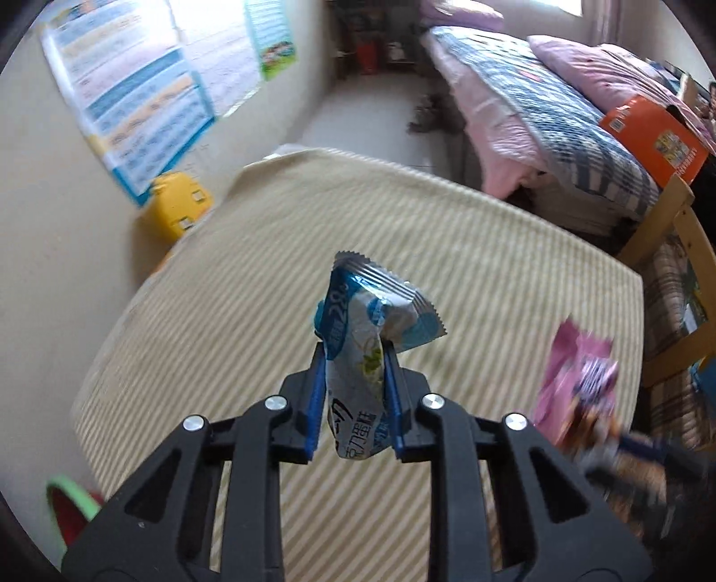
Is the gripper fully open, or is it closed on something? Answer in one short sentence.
The gripper is closed on a small packet.
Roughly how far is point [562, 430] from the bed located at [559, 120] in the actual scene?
approx. 425 mm
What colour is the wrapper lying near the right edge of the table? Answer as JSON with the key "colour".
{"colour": "pink"}
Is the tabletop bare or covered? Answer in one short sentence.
The tabletop is covered with a striped cloth.
